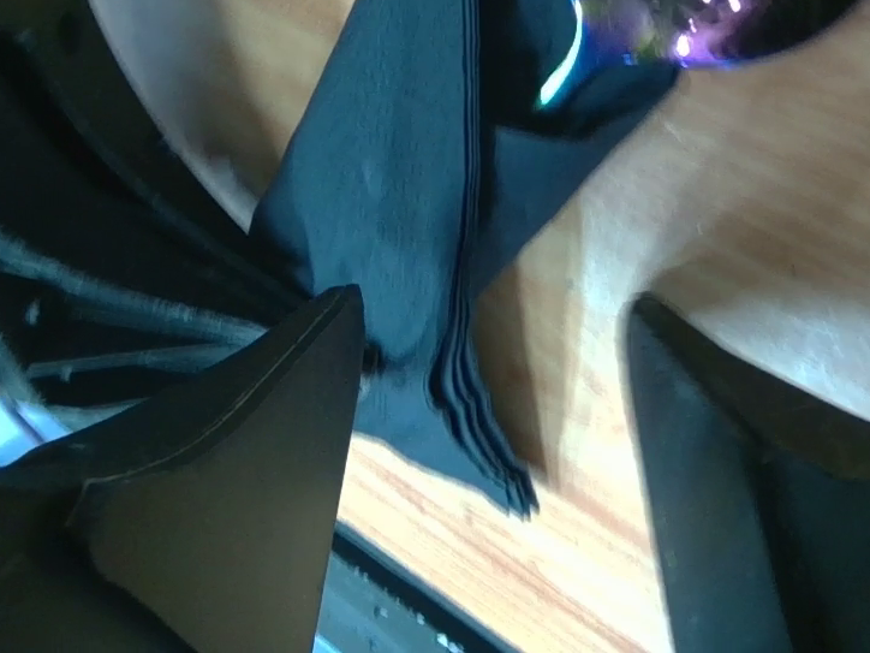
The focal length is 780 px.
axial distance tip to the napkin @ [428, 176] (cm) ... 2
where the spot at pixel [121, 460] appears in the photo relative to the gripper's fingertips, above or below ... below
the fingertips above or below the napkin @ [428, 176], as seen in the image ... below
